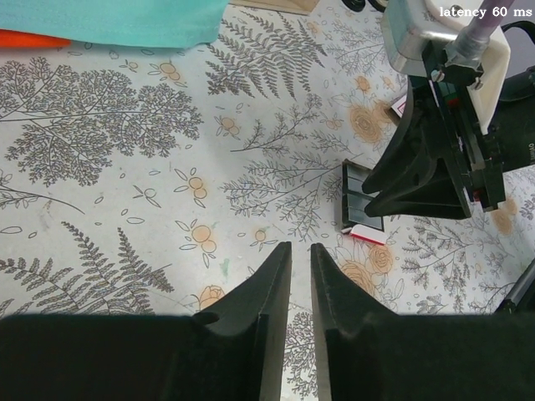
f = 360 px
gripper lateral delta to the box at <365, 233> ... right by 5 centimeters
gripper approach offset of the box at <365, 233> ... 9 centimeters
